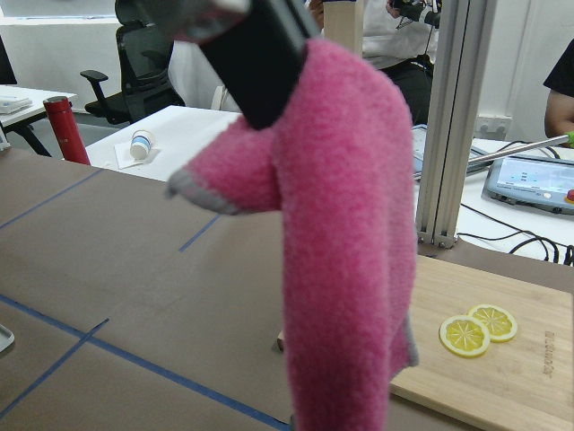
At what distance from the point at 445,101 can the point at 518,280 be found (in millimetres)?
278

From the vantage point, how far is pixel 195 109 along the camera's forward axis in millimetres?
1694

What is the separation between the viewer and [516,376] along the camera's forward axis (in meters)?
0.47

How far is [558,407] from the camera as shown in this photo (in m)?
0.44

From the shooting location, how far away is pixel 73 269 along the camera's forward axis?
2.333ft

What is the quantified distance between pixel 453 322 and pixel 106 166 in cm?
111.0

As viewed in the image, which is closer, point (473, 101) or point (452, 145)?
point (473, 101)

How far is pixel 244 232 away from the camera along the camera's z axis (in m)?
0.77

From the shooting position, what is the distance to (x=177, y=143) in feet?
4.62

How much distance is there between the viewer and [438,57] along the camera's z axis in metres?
0.54

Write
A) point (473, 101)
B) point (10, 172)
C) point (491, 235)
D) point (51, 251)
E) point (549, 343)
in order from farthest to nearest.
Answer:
point (10, 172)
point (491, 235)
point (51, 251)
point (473, 101)
point (549, 343)

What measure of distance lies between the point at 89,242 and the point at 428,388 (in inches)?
24.85

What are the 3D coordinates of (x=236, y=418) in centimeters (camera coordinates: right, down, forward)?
(-5.8, 23.0, 46.6)

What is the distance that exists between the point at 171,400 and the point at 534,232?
30.97 inches

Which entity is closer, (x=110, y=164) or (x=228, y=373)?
(x=228, y=373)

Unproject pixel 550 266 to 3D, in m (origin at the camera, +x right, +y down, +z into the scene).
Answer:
(0.404, 0.080, 0.638)

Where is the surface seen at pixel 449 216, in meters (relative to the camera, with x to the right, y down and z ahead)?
(0.255, 0.004, 0.653)

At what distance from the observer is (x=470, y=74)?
53.5 centimetres

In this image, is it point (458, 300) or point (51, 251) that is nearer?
point (458, 300)

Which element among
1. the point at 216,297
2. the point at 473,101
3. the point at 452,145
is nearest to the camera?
the point at 473,101

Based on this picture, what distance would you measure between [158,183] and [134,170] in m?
0.34

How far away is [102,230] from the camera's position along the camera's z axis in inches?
31.87

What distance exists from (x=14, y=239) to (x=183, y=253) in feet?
1.17
